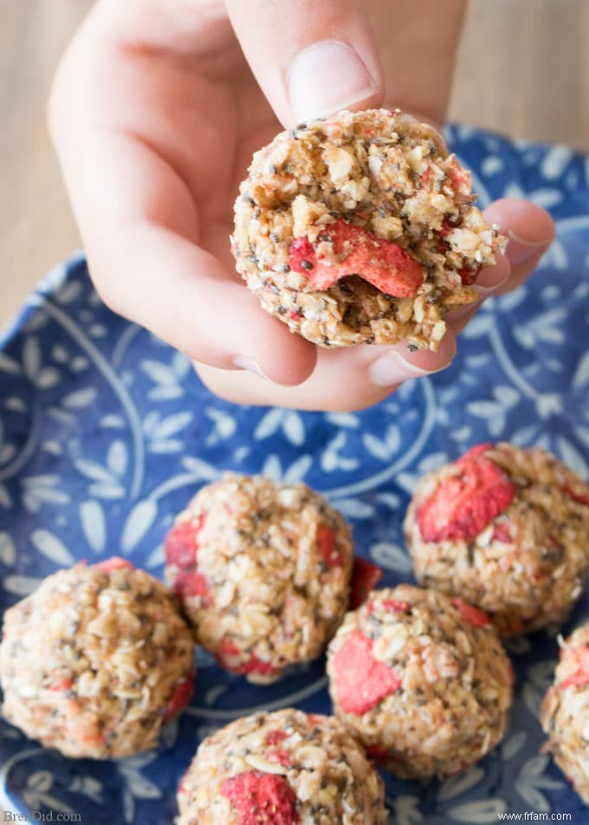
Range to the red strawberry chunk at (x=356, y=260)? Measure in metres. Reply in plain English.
From where the picture was taken, the red strawberry chunk at (x=356, y=260) is about 0.213 metres away.
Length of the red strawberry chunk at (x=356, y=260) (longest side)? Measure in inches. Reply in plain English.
The object referred to as the red strawberry chunk at (x=356, y=260) is roughly 0.8 inches long.
